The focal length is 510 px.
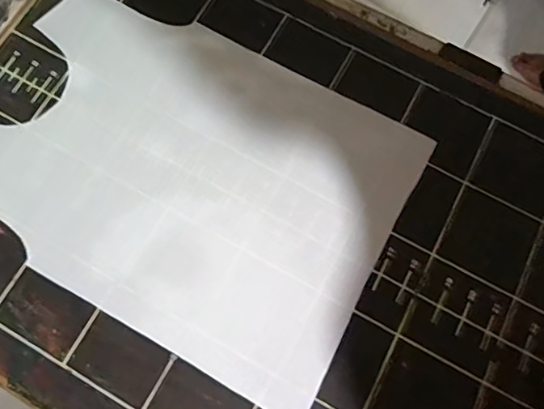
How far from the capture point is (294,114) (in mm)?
623

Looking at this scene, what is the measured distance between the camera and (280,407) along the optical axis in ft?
1.743

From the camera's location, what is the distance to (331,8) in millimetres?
670

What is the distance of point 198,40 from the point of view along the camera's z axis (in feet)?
2.091

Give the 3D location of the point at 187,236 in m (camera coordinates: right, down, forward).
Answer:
(-0.098, 0.036, 0.585)

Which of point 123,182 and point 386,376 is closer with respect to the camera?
point 386,376

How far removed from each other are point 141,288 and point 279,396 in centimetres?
18.9

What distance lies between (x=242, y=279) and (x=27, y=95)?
353mm

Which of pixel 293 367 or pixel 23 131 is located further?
pixel 23 131

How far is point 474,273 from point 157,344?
0.361m

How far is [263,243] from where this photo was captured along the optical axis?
58.1cm

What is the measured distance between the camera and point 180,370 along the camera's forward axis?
54.3 cm

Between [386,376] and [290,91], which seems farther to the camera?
[290,91]

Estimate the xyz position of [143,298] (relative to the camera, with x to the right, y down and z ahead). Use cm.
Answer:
(-14.3, 10.4, 56.6)

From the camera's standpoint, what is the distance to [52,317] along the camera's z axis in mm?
557

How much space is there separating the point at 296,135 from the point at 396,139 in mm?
122

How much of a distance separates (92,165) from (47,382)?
0.244m

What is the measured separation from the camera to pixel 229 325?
557 mm

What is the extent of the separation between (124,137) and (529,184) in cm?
49.4

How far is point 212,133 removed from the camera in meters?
0.615

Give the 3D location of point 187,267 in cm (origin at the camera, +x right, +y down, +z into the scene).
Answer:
(-9.5, 7.1, 57.6)
